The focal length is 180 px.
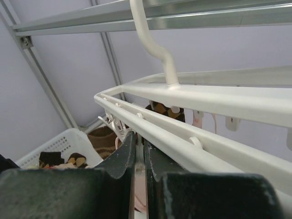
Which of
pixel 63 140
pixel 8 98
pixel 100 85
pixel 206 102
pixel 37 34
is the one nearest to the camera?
pixel 206 102

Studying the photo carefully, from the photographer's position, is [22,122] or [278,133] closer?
[278,133]

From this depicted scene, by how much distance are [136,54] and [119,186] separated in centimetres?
74.3

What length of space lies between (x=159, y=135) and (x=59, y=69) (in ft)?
2.330

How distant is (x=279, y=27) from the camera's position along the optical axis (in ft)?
1.265

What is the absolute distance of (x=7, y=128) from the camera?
0.625 m

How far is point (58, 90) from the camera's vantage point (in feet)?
2.213

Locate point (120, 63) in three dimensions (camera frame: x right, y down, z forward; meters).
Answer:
(-0.121, -0.226, 0.854)

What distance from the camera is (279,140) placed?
0.519m

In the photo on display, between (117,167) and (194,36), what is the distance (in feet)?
1.766

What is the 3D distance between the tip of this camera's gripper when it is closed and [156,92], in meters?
0.061

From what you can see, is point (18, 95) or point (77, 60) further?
point (77, 60)

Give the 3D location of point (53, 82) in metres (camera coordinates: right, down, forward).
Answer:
(-0.341, -0.105, 0.652)

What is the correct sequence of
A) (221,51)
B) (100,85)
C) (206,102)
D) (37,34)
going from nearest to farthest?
(206,102) → (37,34) → (221,51) → (100,85)

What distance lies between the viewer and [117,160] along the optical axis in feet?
0.284

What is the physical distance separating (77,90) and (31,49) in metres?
0.249

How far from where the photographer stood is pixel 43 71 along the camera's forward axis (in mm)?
617

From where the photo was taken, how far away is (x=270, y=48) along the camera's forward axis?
1.363 feet

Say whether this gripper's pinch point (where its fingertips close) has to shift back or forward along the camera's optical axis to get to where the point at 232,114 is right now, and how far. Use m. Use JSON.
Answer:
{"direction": "back", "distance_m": 0.022}

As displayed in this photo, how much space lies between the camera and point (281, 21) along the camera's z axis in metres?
0.099

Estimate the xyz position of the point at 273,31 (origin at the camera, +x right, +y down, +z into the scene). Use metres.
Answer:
(0.286, -0.177, 0.395)

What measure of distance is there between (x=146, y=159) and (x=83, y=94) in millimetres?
779

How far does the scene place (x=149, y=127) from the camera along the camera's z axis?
11.7cm

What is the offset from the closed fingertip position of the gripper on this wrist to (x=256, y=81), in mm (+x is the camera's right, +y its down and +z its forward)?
(111, -49, 24)

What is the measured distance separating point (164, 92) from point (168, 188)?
15.3 centimetres

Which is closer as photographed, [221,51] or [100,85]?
[221,51]

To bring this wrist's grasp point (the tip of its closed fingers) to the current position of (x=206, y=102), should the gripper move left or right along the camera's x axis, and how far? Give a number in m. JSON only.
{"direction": "right", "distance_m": 0.051}
